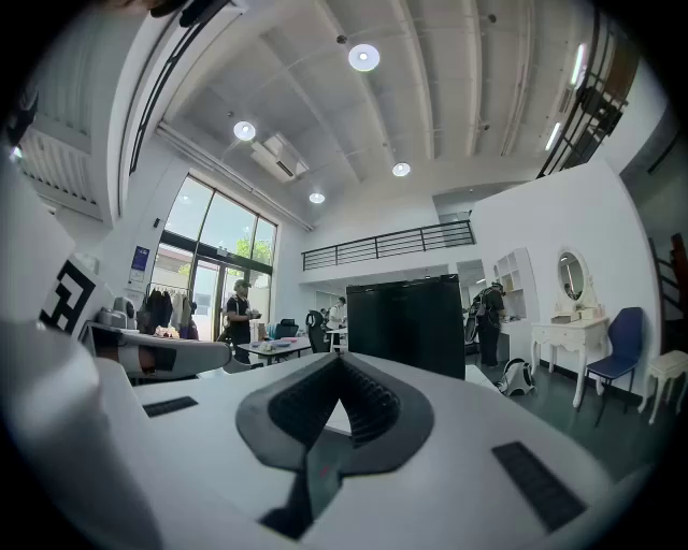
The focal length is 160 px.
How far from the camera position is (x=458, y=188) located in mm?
4154

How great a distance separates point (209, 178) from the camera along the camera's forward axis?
325.9 cm

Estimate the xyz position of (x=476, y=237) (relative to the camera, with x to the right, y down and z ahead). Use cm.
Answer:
(363.8, -97.1, 362.0)

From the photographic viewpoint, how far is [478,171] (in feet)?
12.489

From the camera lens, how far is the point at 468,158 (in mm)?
3949

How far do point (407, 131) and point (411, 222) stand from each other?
9.083 ft

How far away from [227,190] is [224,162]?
0.823 m

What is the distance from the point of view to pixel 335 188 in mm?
5650

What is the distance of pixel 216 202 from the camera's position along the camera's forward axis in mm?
3697

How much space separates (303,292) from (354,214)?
3.458m

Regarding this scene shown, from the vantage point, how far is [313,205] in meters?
6.340

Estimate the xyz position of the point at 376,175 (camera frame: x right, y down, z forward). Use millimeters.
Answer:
(1211, -3500, 5208)

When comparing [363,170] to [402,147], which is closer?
[402,147]

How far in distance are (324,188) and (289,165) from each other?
1.922 m

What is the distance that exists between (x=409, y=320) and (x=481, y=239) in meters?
4.471

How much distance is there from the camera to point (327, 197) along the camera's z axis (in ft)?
19.860

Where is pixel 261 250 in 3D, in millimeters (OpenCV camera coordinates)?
(-2680, -755, 5014)

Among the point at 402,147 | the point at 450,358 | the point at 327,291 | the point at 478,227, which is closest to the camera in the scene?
the point at 450,358

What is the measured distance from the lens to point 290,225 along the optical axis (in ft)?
19.120

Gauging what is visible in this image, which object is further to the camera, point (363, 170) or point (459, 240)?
point (363, 170)

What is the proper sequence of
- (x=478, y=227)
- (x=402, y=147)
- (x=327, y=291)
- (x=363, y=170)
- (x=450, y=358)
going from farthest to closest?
(x=327, y=291) > (x=363, y=170) > (x=402, y=147) > (x=478, y=227) > (x=450, y=358)

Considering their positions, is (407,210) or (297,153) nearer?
(297,153)

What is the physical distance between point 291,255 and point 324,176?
2.989m
